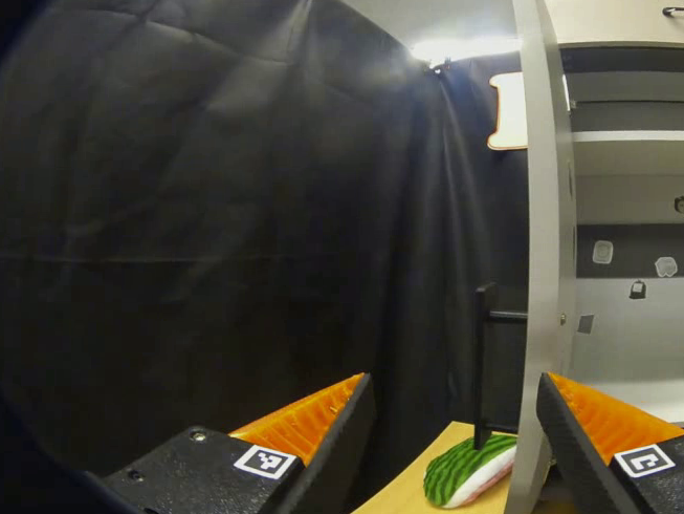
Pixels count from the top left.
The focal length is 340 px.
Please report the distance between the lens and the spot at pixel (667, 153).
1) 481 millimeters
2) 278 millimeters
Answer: 2)
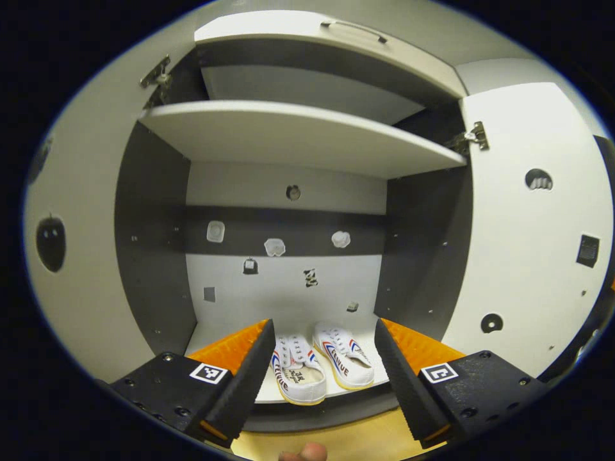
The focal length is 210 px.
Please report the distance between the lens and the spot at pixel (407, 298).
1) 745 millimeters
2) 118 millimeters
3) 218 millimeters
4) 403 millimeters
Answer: 4)
